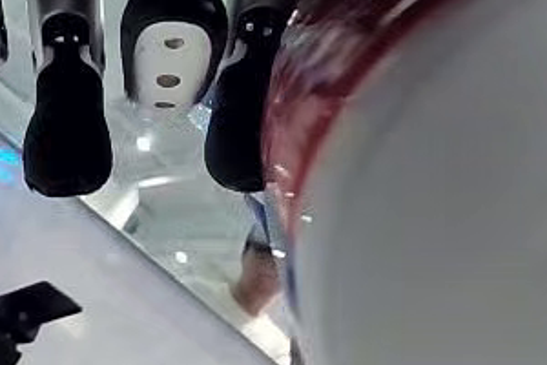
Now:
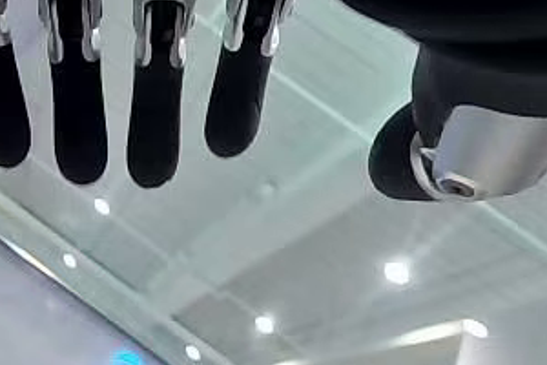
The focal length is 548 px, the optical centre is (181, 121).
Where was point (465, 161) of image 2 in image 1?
moved
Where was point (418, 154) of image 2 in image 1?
on the gripper
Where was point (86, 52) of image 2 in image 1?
moved
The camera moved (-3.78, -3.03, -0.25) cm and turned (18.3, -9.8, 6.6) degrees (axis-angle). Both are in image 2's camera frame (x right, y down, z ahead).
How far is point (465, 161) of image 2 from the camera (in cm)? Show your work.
Match in image 1: it moved, so can't triangulate
Estimated depth ≈ 8.9 cm
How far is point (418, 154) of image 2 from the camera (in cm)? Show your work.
Match in image 1: it moves with the camera, so can't triangulate
Estimated depth ≈ 11.0 cm
